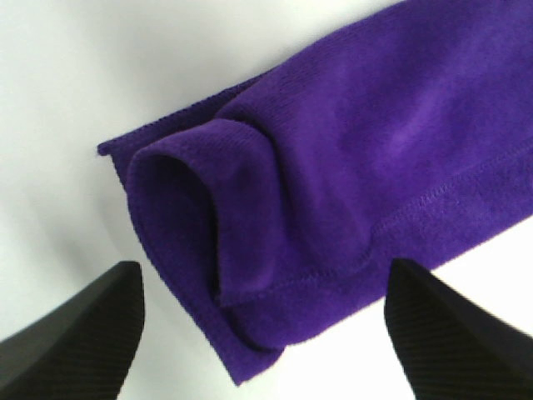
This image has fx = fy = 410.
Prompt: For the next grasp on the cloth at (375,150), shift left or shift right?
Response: Right

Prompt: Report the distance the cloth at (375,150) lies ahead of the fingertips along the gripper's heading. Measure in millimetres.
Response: 79 millimetres

